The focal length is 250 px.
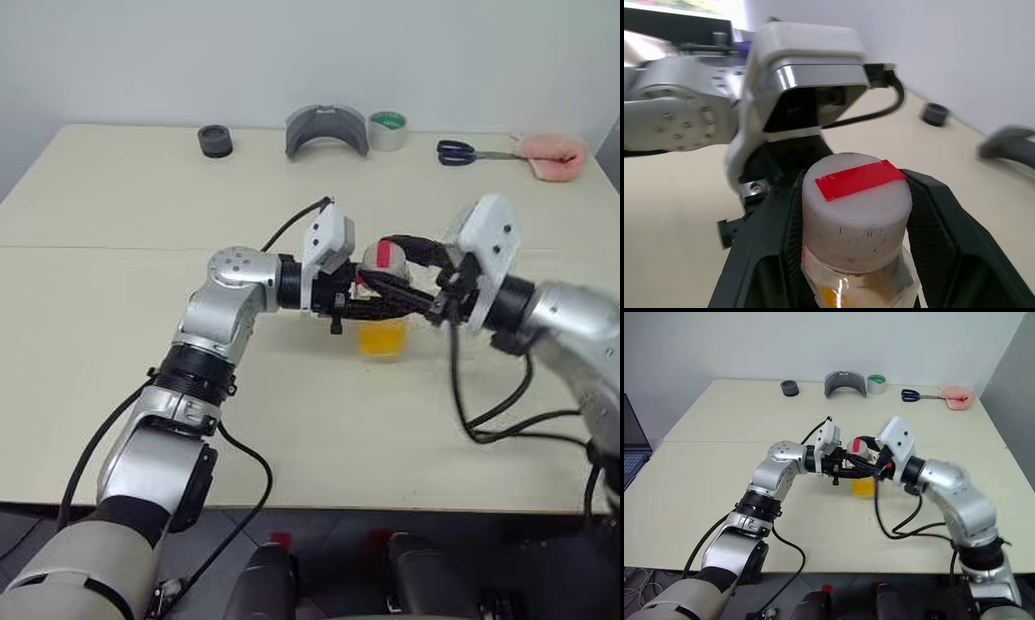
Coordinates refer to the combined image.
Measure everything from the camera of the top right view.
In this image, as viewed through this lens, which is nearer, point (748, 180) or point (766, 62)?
point (766, 62)

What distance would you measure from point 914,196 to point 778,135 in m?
0.086

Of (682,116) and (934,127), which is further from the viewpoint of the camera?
(934,127)

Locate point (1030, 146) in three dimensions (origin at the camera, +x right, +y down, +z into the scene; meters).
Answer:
(0.395, -0.012, 0.484)

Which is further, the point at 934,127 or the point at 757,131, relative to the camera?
the point at 934,127

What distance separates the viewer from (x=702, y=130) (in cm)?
19.1

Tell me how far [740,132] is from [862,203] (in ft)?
0.309

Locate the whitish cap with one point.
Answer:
(856, 212)

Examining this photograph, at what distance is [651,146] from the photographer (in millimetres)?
187

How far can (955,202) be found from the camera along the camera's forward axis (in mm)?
72

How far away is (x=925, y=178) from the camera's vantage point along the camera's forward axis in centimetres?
8.6

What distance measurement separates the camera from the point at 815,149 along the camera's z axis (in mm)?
152

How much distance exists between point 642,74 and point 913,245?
0.203m

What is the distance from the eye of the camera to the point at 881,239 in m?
0.079

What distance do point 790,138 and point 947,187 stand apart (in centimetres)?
9.6

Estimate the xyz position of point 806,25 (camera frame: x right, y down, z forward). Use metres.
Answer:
(-0.009, -0.053, 0.104)

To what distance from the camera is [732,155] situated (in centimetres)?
15.1

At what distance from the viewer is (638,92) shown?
6.37 inches
